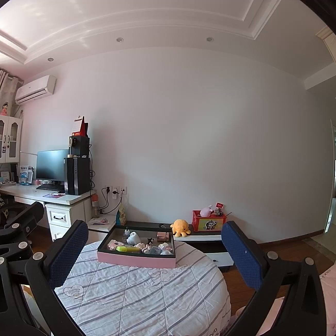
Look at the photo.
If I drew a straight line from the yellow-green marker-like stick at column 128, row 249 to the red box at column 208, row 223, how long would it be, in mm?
1128

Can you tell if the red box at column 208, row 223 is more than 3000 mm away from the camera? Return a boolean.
False

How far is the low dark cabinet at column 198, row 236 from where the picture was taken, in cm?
134.8

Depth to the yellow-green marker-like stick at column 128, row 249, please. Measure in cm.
49.6

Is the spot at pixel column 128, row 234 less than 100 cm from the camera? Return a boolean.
True

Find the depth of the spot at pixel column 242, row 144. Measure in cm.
166.6

